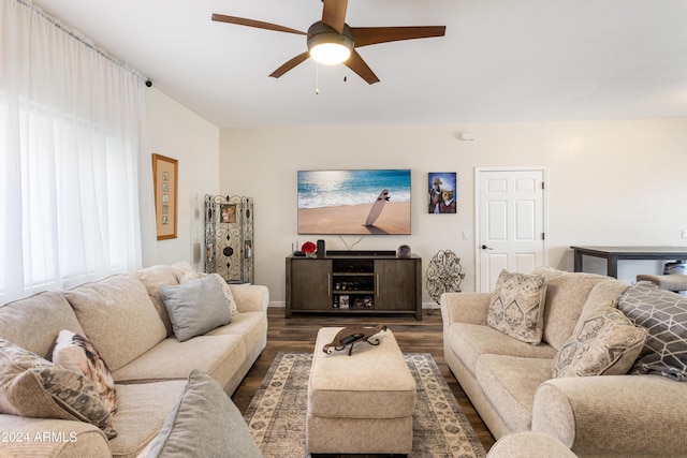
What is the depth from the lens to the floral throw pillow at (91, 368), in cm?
134.5
